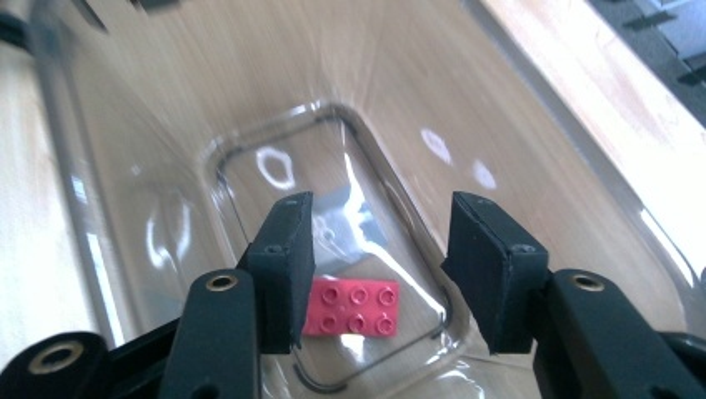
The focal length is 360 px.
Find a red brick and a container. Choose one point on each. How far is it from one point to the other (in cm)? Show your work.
Red brick: at (350, 306), depth ≈ 20.8 cm
Container: at (165, 150), depth ≈ 25.4 cm
Offset across the image ≈ 16.2 cm
Depth offset = 25.4 − 20.8 = 4.6 cm
Straight-line distance = √(offset across the image² + depth offset²) = √(16.2² + 4.6²) = 16.8 cm
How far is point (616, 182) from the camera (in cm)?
27.2
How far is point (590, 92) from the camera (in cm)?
30.2
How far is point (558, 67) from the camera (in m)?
0.310
